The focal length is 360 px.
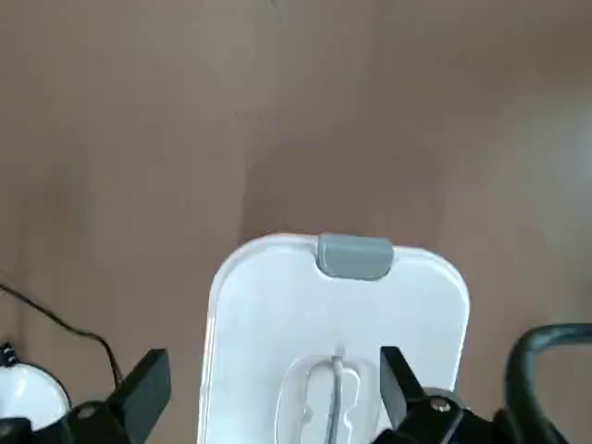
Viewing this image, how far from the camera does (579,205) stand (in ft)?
1.571

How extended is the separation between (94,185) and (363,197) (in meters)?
0.326

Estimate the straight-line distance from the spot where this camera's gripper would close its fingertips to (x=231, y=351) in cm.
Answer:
17.1

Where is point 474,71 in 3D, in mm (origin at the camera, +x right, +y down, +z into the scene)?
(215, -185, 433)

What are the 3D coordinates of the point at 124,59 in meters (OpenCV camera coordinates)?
(-0.195, -0.185, 0.400)

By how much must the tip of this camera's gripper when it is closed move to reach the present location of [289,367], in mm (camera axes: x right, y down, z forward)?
(2, 74, 164)

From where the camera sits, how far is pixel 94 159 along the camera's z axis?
419 mm

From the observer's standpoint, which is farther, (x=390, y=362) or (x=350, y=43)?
(x=350, y=43)

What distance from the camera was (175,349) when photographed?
47.4 cm

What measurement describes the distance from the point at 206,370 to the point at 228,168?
0.752 ft

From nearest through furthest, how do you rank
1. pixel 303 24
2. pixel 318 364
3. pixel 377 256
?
pixel 377 256 → pixel 318 364 → pixel 303 24

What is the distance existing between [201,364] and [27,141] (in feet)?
1.136

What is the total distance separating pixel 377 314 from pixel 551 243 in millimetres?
331

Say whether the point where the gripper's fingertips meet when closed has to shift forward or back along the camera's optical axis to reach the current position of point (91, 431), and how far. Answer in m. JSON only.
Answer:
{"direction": "back", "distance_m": 0.068}

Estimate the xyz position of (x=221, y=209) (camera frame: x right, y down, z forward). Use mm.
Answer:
(-93, -17, 442)

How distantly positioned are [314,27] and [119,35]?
21.8cm

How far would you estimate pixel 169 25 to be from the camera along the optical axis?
0.397m

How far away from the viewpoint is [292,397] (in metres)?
0.326

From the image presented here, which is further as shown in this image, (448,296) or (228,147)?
(228,147)

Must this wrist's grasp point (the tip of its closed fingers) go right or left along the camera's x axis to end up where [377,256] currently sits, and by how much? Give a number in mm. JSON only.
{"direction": "right", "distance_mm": 76}

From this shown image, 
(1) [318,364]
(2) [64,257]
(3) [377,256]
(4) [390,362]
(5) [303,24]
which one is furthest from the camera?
(2) [64,257]

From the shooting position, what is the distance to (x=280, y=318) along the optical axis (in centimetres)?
30.8

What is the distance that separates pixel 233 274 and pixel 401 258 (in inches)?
5.63

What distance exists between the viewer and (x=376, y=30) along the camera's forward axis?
415mm

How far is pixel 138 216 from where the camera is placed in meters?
0.436

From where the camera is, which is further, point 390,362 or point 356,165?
point 356,165

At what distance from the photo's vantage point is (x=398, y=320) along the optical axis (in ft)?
1.043
